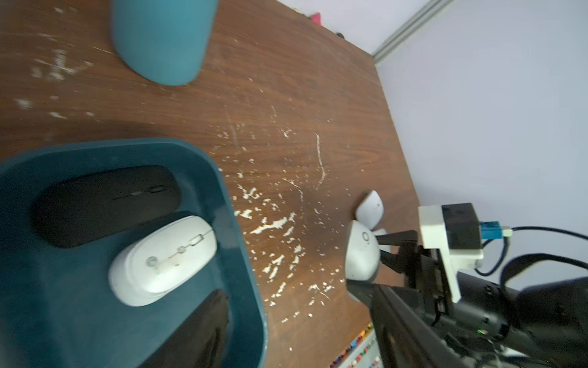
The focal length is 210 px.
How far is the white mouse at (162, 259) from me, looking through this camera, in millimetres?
I'd estimate 200 millimetres.

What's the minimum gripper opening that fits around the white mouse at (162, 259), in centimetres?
That'd be about 5.6 centimetres.

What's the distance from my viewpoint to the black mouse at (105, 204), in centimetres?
It's about 18.8 centimetres away.

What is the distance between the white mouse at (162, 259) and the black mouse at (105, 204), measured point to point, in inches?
About 2.7 inches, straight-line.

